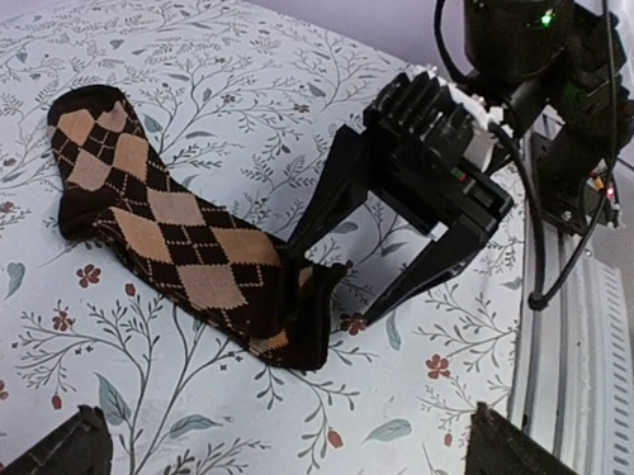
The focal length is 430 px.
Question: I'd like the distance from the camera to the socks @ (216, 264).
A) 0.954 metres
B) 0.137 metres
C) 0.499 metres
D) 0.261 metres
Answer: D) 0.261 metres

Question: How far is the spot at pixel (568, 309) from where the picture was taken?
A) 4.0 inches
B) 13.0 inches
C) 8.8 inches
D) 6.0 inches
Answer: B) 13.0 inches

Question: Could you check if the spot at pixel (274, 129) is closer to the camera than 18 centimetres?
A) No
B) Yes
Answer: A) No

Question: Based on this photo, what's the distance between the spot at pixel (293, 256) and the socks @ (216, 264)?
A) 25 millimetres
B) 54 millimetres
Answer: B) 54 millimetres

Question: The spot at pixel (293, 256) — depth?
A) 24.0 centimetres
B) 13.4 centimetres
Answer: A) 24.0 centimetres

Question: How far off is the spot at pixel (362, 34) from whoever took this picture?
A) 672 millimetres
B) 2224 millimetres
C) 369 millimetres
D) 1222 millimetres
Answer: A) 672 millimetres

